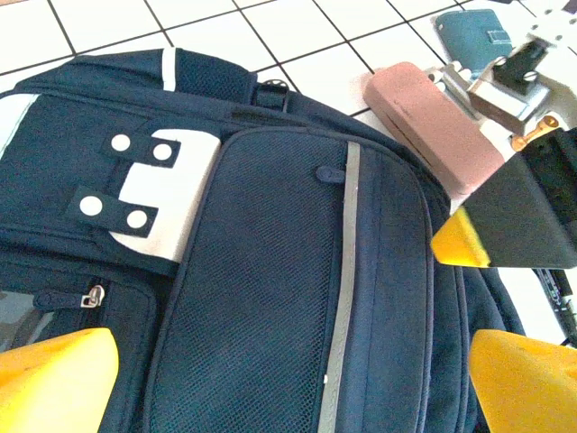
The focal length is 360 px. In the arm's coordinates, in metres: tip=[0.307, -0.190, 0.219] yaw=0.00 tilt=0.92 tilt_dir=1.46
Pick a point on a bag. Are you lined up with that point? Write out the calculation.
Bag: pixel (275, 223)
Spot straight below the gripper: (258, 371)
Error right in the image ≈ 0.010 m
Error up in the image ≈ 0.099 m
Image right, in the arm's axes = (cos(yaw), sin(yaw)) = (cos(0.00), sin(0.00)) = (1.000, 0.000)
Image up, in the arm's axes = (-sin(yaw), cos(yaw)) = (0.000, 1.000)
Move = error right * image right + error up * image up = 0.010 * (1.000, 0.000) + 0.099 * (0.000, 1.000) = (0.010, 0.099) m
New position = tip + move = (0.307, -0.190) + (0.010, 0.099) = (0.317, -0.091) m
Length of the move = sqrt(0.010^2 + 0.099^2) = 0.100 m
Lined up (within 0.02 m)? 0.100 >= 0.02, so no
